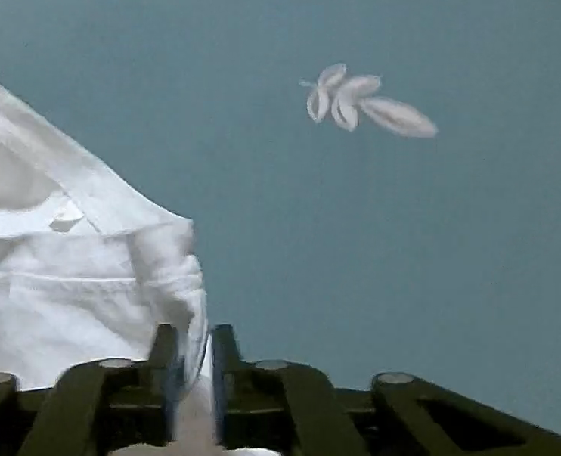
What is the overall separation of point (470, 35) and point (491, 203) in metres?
0.229

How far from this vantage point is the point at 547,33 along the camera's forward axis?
1.808ft

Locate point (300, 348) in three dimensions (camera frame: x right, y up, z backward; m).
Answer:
(0.013, -0.070, -0.324)

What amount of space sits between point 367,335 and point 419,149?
16.7 cm

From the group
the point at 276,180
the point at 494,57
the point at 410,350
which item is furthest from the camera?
the point at 494,57

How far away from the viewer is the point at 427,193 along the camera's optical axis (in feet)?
1.313

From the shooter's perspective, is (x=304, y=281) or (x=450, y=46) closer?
(x=304, y=281)

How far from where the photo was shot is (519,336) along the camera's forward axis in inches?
13.13

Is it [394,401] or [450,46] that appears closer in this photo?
[394,401]

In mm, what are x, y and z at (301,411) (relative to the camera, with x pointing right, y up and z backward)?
(4, -28, -83)

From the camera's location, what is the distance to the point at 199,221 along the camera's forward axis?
1.231ft

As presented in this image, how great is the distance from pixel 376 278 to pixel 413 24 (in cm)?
31.1

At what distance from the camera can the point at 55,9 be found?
21.25 inches

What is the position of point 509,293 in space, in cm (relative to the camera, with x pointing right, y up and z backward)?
(15.4, -4.3, -35.3)

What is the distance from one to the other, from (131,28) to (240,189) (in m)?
0.239

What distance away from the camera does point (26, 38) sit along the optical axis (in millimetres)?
504

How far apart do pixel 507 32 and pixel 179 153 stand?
0.379 meters

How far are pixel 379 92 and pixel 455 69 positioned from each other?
0.297ft

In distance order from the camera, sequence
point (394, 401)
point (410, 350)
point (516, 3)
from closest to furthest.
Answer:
point (394, 401) → point (410, 350) → point (516, 3)

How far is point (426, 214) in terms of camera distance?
15.31 inches

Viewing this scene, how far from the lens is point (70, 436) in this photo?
0.227 ft

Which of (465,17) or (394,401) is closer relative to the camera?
(394,401)

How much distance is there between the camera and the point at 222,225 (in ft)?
1.226
